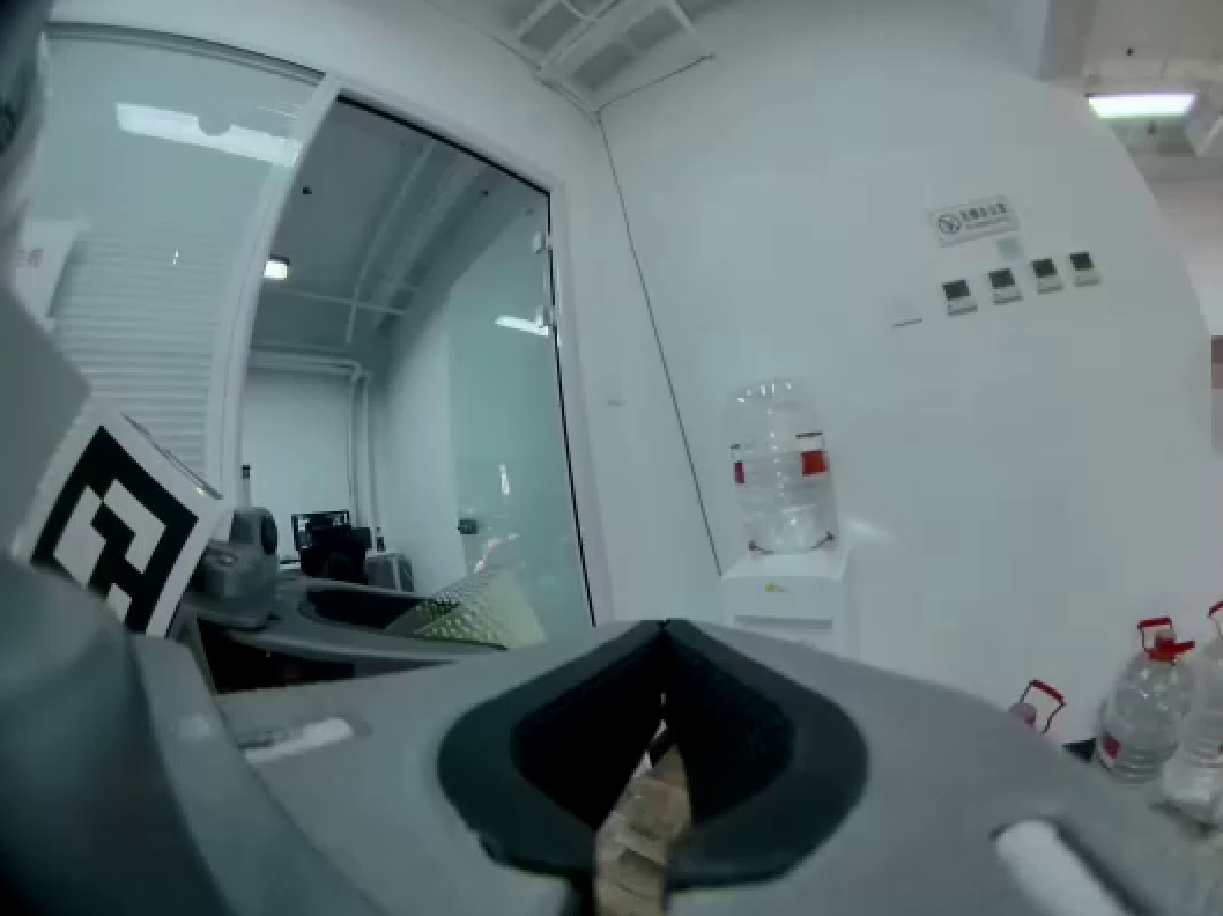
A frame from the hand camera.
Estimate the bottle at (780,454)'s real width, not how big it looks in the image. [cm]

I'd put it at 23.8 centimeters.

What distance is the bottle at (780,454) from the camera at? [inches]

The bottle at (780,454) sits about 32.3 inches away.

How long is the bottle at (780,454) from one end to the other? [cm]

43.4 centimeters or so.

